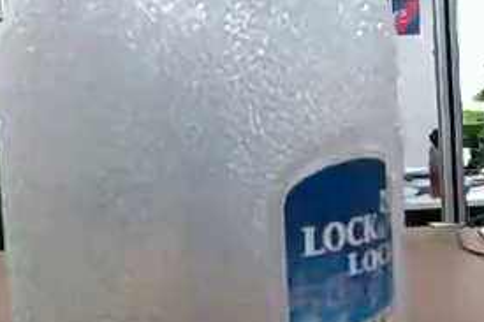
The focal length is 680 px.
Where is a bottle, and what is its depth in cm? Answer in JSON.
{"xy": [196, 212], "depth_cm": 11.5}
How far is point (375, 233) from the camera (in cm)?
12.7
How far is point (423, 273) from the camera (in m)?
0.940
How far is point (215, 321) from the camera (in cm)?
11.6
